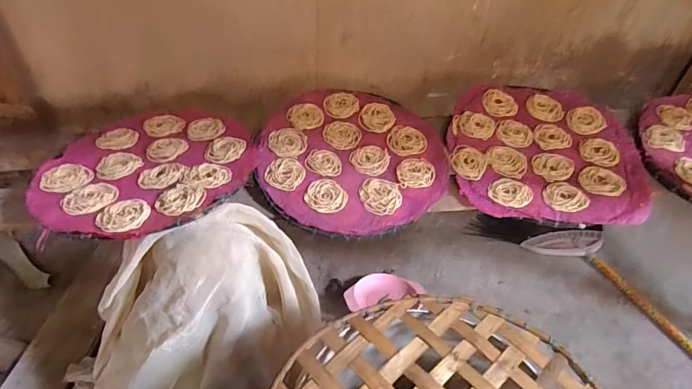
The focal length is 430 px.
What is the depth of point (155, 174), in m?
0.713
